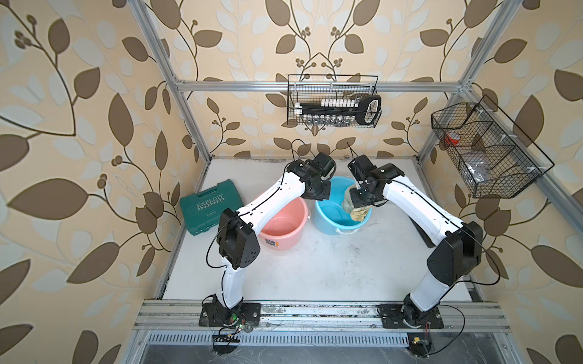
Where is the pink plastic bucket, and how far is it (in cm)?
(284, 232), 76.2 cm
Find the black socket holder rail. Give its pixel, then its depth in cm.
(367, 108), 85.0 cm
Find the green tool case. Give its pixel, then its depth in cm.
(201, 211), 96.1 cm
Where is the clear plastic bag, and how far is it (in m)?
(479, 169), 0.738 m
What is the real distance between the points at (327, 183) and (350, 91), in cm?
43.4
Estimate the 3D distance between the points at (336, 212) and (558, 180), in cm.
67.9
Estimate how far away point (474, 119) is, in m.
0.847
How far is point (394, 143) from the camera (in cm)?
118.5
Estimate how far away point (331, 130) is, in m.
1.129
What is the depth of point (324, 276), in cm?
83.6
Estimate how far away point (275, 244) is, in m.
0.816
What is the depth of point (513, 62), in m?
0.733
